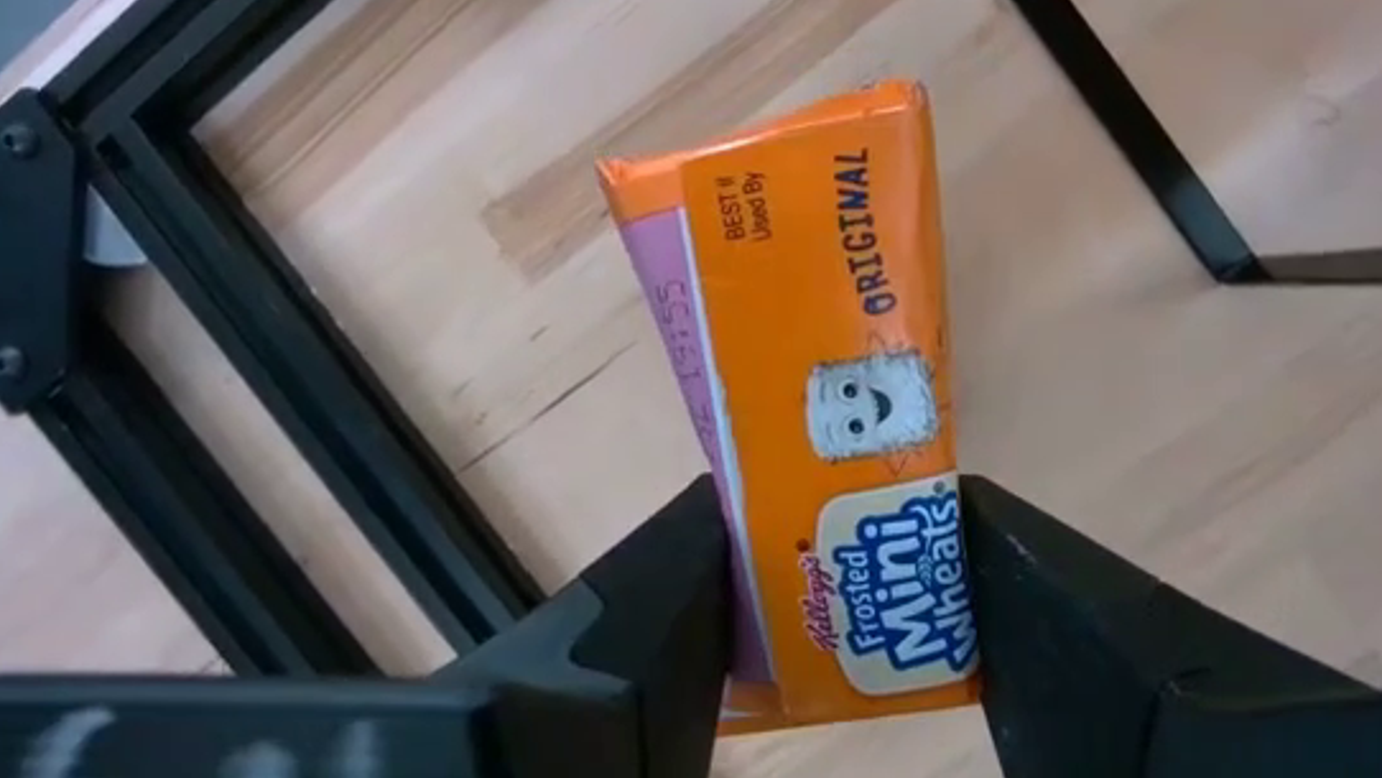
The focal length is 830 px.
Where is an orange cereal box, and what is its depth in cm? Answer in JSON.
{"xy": [781, 225], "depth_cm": 8.6}
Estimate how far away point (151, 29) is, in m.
0.22
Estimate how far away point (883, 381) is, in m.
0.09
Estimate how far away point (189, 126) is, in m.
0.23
